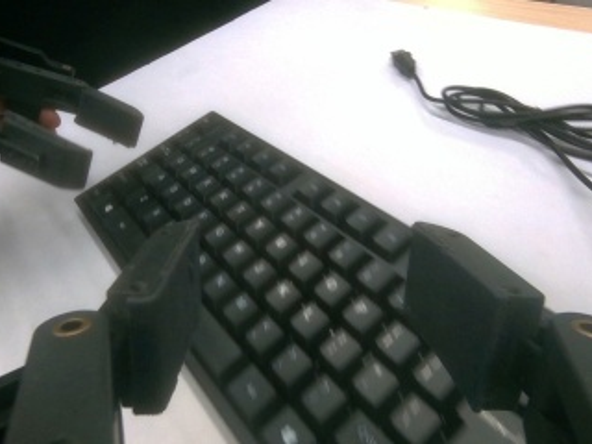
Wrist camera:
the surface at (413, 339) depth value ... 0.169 m
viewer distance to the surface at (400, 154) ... 0.282 m
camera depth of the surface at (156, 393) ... 0.071 m
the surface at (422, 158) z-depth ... 0.277 m
